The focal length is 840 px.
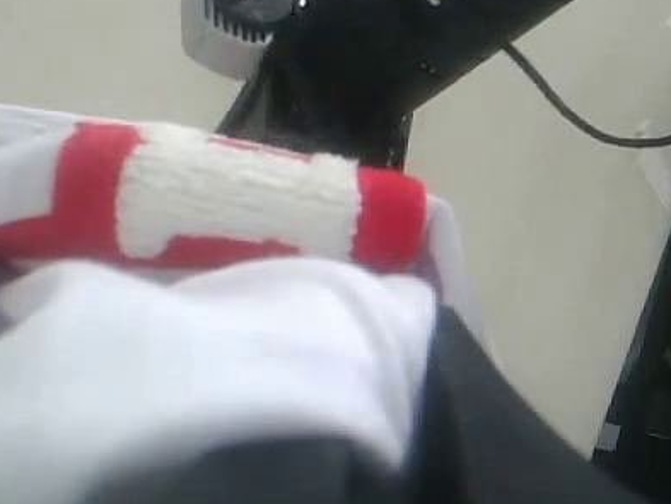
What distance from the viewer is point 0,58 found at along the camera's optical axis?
393 millimetres

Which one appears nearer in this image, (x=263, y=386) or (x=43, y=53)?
(x=263, y=386)

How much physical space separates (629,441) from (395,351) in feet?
1.801

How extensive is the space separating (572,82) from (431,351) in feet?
1.457

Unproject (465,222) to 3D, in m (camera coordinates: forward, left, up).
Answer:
(0.450, -0.070, 0.016)

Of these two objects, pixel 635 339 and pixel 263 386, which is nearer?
pixel 263 386

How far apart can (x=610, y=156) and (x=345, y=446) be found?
0.458 metres

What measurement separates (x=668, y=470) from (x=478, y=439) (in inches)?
22.17

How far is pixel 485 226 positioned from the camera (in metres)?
0.454

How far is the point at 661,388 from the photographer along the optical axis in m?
0.592

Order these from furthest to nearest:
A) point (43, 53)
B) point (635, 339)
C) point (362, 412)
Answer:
point (635, 339)
point (43, 53)
point (362, 412)

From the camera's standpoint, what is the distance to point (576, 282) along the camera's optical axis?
0.464 meters

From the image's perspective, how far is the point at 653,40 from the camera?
0.543 metres

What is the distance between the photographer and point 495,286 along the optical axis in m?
0.445

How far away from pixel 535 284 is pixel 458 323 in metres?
0.358

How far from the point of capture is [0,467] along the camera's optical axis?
0.089 m

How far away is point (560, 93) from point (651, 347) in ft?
0.627

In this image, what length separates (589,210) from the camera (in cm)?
48.2

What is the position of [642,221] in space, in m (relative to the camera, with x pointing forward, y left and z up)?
(0.494, -0.184, 0.018)

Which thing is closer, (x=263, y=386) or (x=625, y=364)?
(x=263, y=386)

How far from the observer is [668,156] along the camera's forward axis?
51.6 cm

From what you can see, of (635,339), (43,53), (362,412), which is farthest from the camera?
(635,339)

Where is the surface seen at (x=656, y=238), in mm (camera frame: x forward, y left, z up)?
(493, -192, 8)
